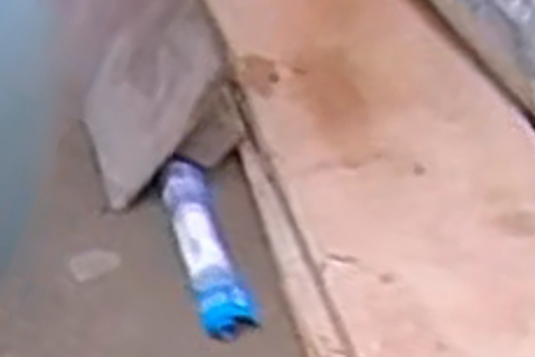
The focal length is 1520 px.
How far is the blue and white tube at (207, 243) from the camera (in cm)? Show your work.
Endpoints: (170, 161), (238, 334)
Real size: about 8.1 cm
Size in the image = sqrt((238 - 170)^2 + (334 - 161)^2) = 186 px
Distance = focal length * real size / size in the image = 1520 * 8.1 / 186 = 66.2 cm
